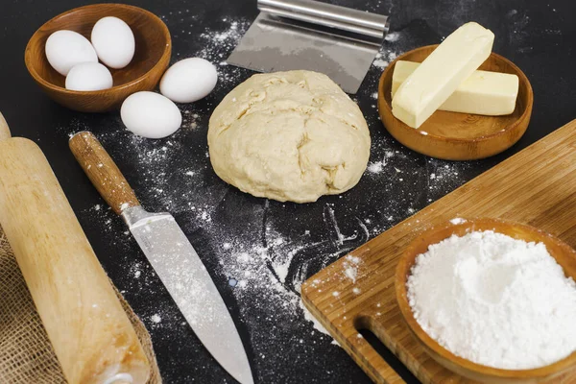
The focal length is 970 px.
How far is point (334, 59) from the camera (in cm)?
101.5
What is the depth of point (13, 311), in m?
0.772
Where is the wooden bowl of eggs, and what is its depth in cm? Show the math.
Position in the image: (86, 52)
Edges: (27, 67), (171, 42)
Size in the image = sqrt((171 - 27)**2 + (67 - 42)**2) = 146 px
Actual size ~ 14.3 cm
Depth = focal length * actual size / size in the image = 970 * 14.3 / 146 = 95.0 cm
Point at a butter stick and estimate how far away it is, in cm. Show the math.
Position in the image: (471, 91)
Edges: (392, 77), (516, 99)
Size in the image = sqrt((516 - 392)**2 + (99 - 77)**2) = 126 px
Actual size ~ 11.6 cm
Depth = focal length * actual size / size in the image = 970 * 11.6 / 126 = 89.3 cm
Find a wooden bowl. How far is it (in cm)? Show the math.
Position in the image: (459, 126)
Edges: (380, 116), (528, 120)
Size in the image = sqrt((528 - 380)**2 + (120 - 116)**2) = 148 px
Actual size ~ 13.7 cm
Depth = focal length * actual size / size in the image = 970 * 13.7 / 148 = 89.8 cm
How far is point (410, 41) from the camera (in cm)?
104.7
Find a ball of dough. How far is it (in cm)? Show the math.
Position in the image: (289, 136)
Edges: (208, 131), (370, 144)
Size in the image = sqrt((370 - 208)**2 + (144 - 131)**2) = 163 px
Actual size ~ 14.3 cm
Depth = focal length * actual size / size in the image = 970 * 14.3 / 163 = 85.1 cm
